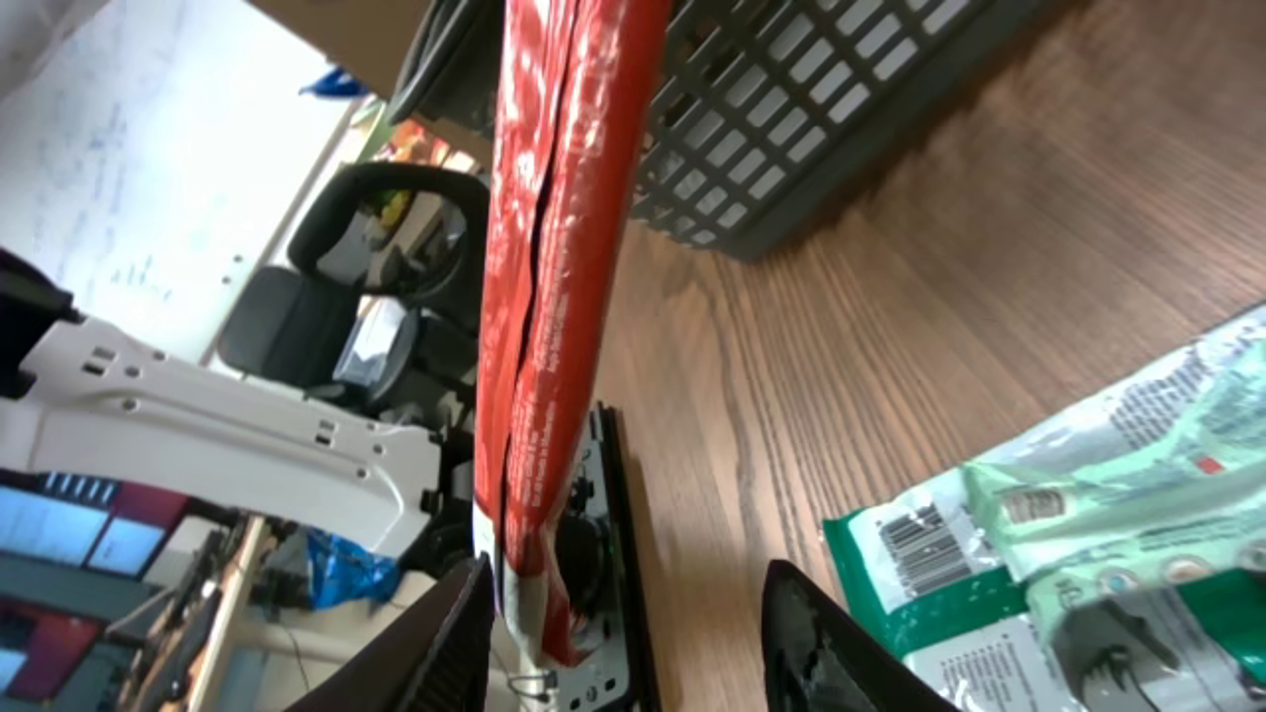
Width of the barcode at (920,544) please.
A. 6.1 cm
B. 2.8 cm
B
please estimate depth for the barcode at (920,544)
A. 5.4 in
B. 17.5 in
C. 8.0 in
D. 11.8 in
D
